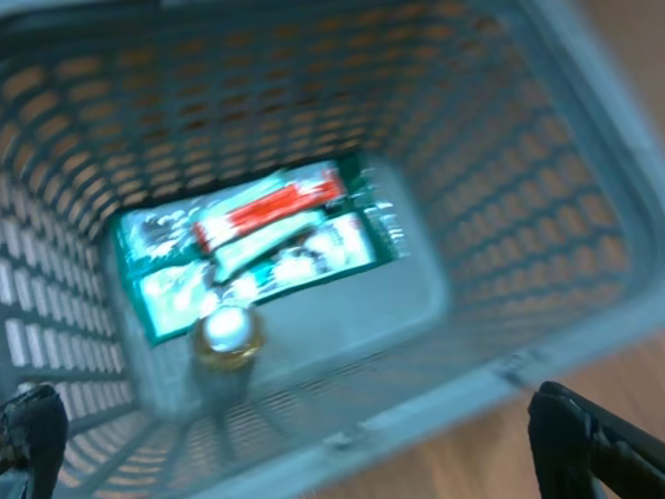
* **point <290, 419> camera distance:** 11.6 in
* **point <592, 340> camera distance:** 10.1 in
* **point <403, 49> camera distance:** 15.4 in
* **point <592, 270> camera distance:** 13.7 in
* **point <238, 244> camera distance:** 17.6 in
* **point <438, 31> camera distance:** 14.9 in
